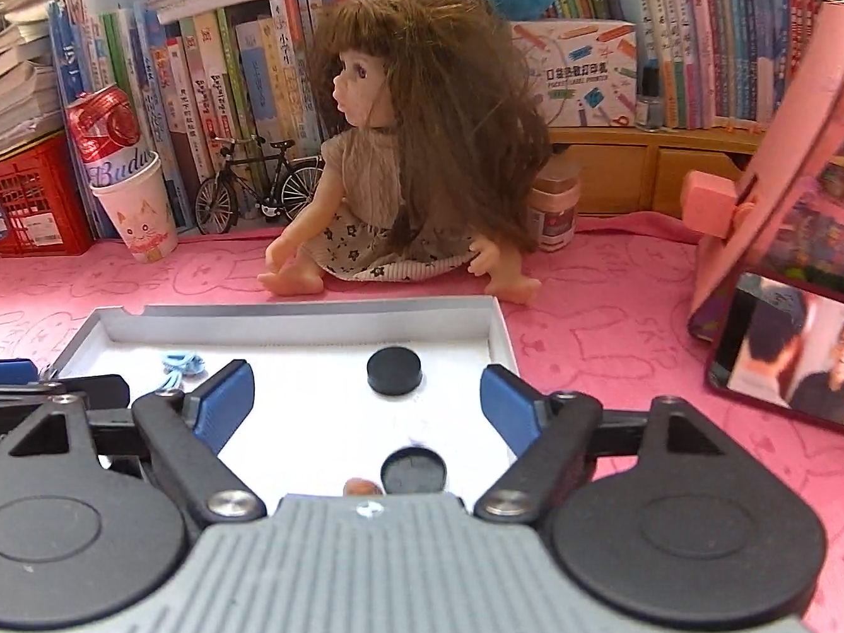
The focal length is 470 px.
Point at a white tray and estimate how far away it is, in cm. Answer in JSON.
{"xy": [315, 430], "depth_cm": 25.2}
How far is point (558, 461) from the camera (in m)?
0.07
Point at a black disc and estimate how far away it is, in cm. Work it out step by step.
Position in the image: (393, 367)
Edges: (367, 371), (421, 371)
Size in pixels = 421 − 367 = 54 px
True size ≈ 3.2 cm
Distance from the camera = focal length × true size ÷ size in pixels = 470 × 3.2 ÷ 54 = 27.9 cm
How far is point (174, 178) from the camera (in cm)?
48.4
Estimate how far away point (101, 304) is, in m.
0.39
